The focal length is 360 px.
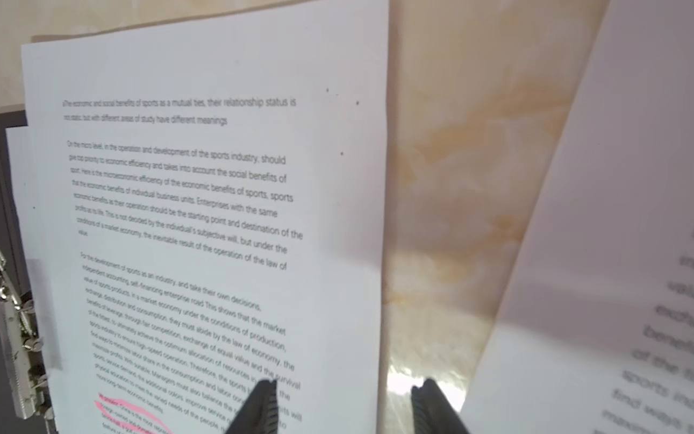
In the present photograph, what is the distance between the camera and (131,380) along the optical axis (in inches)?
8.14

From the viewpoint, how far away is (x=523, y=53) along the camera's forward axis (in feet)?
0.305

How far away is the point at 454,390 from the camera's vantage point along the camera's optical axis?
0.123m

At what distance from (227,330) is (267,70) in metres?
0.107

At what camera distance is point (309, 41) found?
0.118 m

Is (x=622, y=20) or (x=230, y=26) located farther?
(x=230, y=26)

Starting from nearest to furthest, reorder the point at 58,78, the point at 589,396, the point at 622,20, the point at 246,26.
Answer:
the point at 622,20 < the point at 589,396 < the point at 246,26 < the point at 58,78

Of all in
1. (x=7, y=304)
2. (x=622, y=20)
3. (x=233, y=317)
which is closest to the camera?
(x=622, y=20)

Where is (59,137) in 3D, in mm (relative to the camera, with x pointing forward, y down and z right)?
(194, -41, -158)

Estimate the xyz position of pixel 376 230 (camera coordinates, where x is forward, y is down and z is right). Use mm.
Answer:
(123, 4, 10)

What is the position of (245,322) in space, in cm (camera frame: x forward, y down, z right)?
(15.9, 4.2, -4.4)

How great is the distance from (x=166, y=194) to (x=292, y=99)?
0.262 feet

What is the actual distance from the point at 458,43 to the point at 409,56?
14 millimetres

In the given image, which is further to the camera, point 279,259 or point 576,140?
point 279,259

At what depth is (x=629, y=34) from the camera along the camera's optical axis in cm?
8.3

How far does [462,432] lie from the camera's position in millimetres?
77

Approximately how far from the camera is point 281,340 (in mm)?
150

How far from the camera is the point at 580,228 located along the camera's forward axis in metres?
0.096

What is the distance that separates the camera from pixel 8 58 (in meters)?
0.204

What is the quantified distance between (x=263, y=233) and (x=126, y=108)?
9.1 centimetres

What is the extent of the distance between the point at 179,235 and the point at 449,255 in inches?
4.76

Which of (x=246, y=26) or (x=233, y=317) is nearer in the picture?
(x=246, y=26)

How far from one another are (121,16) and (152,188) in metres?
0.073
